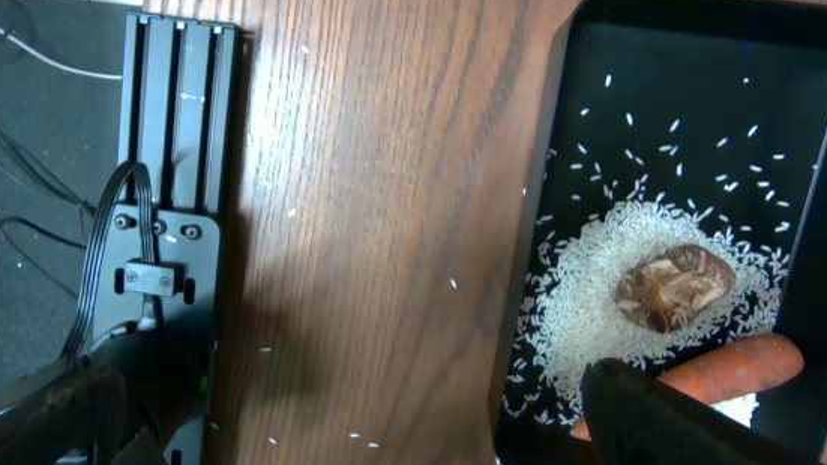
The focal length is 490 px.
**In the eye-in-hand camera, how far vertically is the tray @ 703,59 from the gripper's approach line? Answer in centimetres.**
In the end effector frame, the vertical misalignment between the approach axis and the tray @ 703,59 is 3.2 centimetres up.

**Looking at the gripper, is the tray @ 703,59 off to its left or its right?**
The tray @ 703,59 is positioned to the gripper's right.

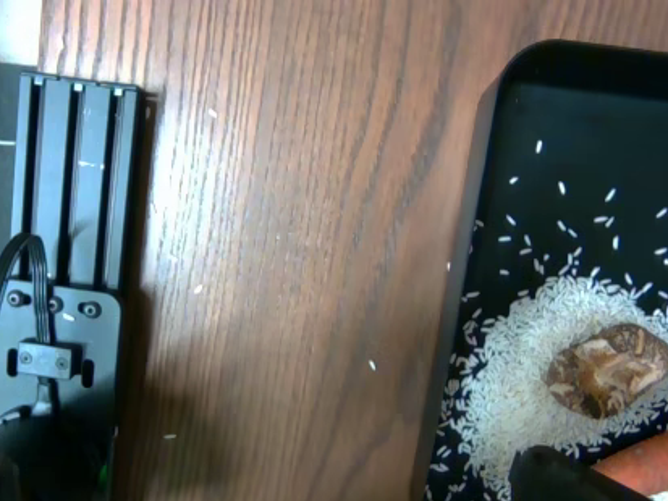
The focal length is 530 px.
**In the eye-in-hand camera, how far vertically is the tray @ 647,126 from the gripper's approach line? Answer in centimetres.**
In the end effector frame, the vertical misalignment between the approach axis and the tray @ 647,126 is 3.0 centimetres up.

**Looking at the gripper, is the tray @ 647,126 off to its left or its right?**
The tray @ 647,126 is positioned to the gripper's right.

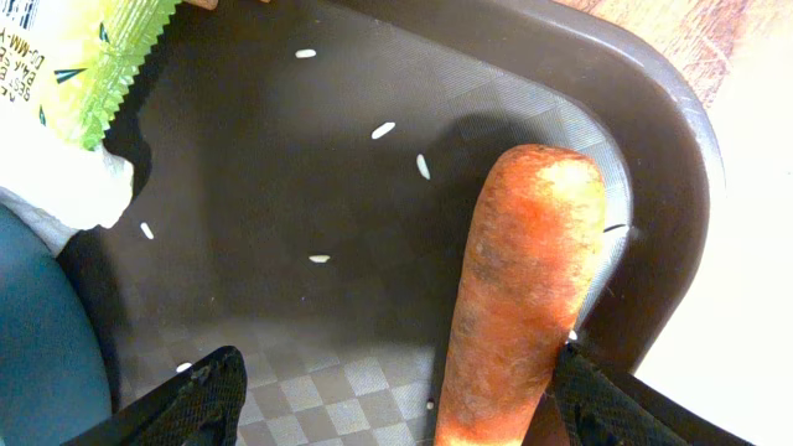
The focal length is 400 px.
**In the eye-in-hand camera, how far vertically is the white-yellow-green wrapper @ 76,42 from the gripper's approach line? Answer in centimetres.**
In the end effector frame, the vertical misalignment between the approach axis and the white-yellow-green wrapper @ 76,42 is 6.9 centimetres up.

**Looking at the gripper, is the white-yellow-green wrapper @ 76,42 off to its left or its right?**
The white-yellow-green wrapper @ 76,42 is positioned to the gripper's left.

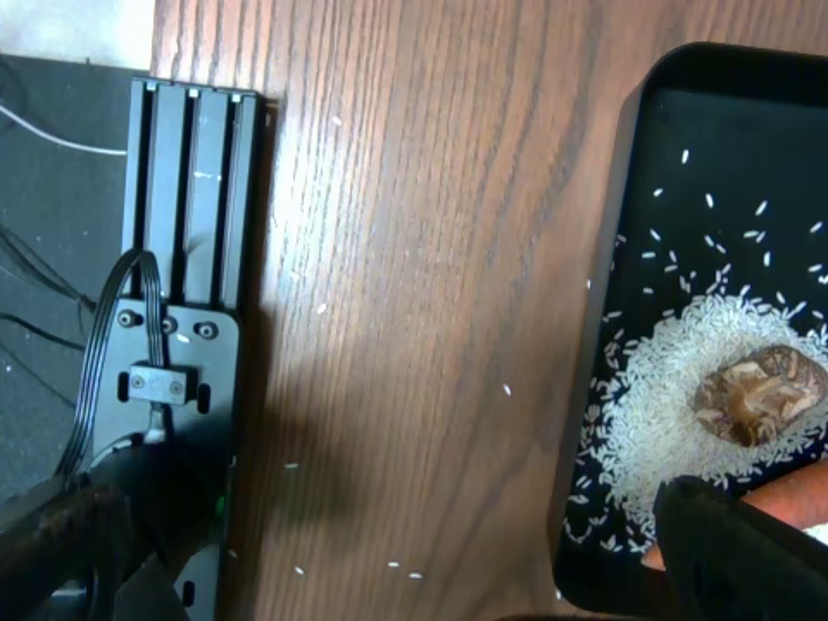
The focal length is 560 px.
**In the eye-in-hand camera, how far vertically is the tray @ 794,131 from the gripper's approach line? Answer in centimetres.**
In the end effector frame, the vertical misalignment between the approach axis and the tray @ 794,131 is 3.2 centimetres up.

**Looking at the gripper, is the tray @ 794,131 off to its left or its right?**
The tray @ 794,131 is positioned to the gripper's right.

